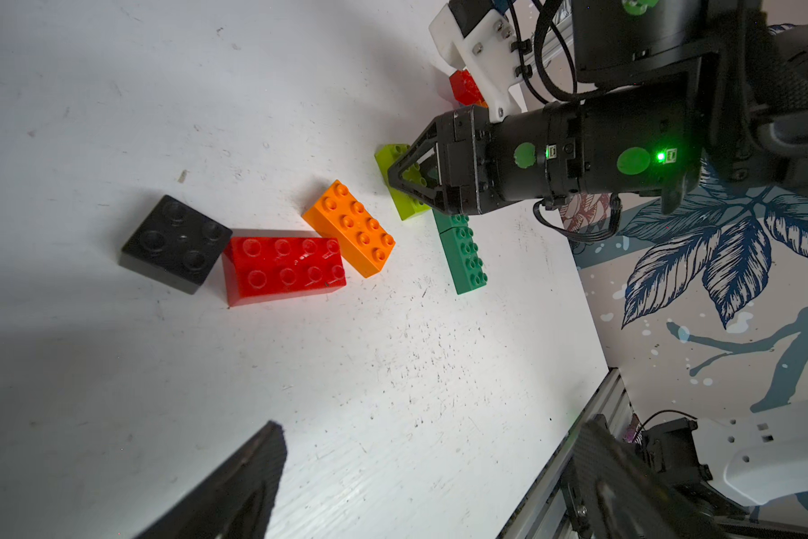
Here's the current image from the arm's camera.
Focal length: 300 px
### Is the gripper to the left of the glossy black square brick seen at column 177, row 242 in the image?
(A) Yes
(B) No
B

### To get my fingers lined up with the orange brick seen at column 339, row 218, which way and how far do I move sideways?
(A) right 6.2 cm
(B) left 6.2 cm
B

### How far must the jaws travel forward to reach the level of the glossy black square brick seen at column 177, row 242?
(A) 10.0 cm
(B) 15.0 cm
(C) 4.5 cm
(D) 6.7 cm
D

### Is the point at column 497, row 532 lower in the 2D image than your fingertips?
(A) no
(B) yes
B

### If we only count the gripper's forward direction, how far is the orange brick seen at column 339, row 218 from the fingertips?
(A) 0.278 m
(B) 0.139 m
B

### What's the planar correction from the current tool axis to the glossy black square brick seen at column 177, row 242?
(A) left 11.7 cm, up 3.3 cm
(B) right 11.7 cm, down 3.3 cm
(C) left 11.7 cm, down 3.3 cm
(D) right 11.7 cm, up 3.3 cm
A

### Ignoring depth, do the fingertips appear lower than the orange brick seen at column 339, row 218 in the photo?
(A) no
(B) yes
B

